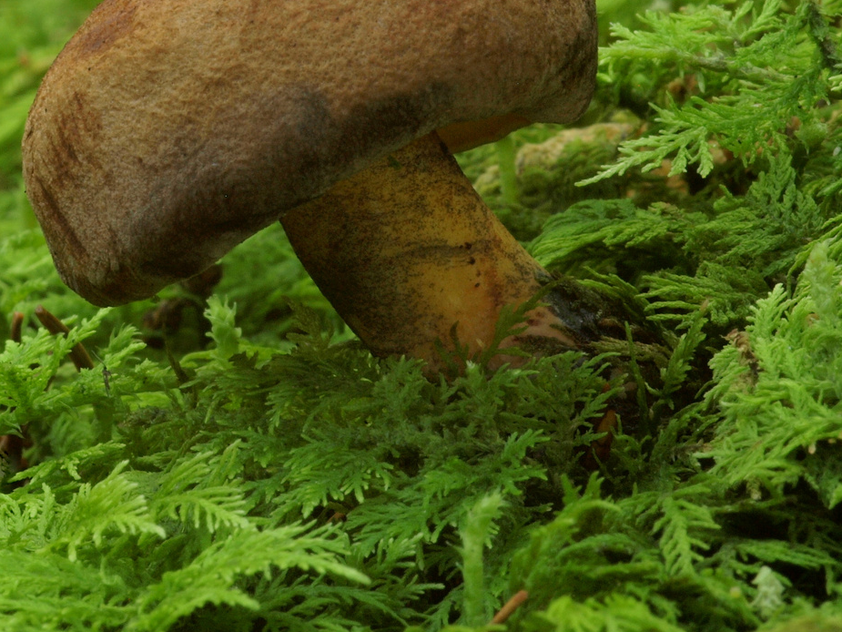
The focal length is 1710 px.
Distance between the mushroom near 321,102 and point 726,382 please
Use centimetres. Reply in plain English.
The distance of the mushroom near 321,102 from point 726,382 is about 5.4cm.

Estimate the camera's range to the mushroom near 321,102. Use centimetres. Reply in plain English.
Relative to the camera, the mushroom near 321,102 sits at a depth of 17.4cm.

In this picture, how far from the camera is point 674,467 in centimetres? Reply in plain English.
The depth of point 674,467 is 18.4cm.

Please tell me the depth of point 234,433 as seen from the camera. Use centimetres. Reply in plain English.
From the lens, point 234,433 is about 19.8cm away.

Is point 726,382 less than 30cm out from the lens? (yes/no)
yes

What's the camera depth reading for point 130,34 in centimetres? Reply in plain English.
Along the camera's viewing axis, point 130,34 is 18.5cm out.

